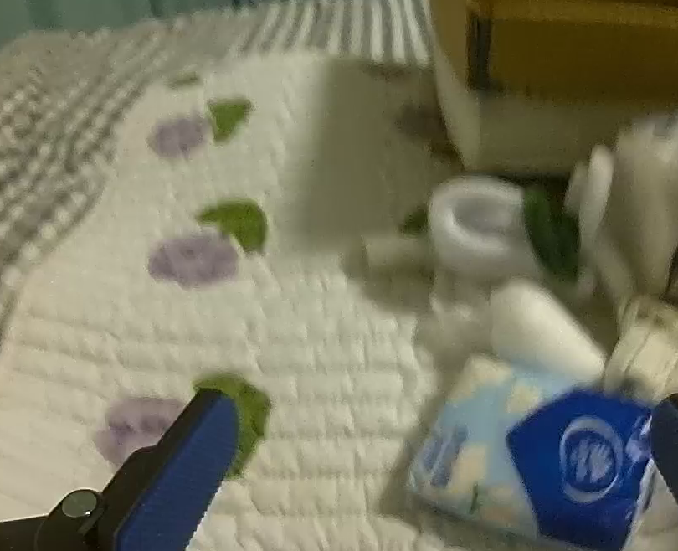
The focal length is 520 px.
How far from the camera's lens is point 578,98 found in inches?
7.94

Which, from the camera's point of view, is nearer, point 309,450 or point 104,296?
point 309,450

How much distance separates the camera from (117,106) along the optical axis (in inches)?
14.48

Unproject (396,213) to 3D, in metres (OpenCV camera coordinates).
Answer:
(0.030, -0.032, 0.266)

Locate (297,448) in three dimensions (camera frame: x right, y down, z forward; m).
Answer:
(-0.017, 0.063, 0.183)

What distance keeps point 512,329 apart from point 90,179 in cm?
27.6

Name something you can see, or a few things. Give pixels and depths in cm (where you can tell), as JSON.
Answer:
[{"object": "small clear packet", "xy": [650, 343]}, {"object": "blue tissue pack", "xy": [533, 465], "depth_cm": 14.3}, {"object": "white bottle", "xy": [541, 322], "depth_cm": 17.4}, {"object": "white tape roll", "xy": [475, 213], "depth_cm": 20.5}]

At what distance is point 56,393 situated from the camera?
196 millimetres

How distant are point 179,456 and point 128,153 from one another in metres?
0.281

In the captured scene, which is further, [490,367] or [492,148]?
[492,148]

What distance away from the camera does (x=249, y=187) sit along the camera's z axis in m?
0.287

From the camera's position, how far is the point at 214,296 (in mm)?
237

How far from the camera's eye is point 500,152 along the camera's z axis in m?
0.229

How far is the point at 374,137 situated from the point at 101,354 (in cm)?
19.8

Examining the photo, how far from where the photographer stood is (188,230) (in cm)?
27.0

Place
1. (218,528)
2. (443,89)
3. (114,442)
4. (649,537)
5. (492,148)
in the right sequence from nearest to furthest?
(649,537) < (218,528) < (114,442) < (492,148) < (443,89)

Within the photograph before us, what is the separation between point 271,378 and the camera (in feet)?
0.668

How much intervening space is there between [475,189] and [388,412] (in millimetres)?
96
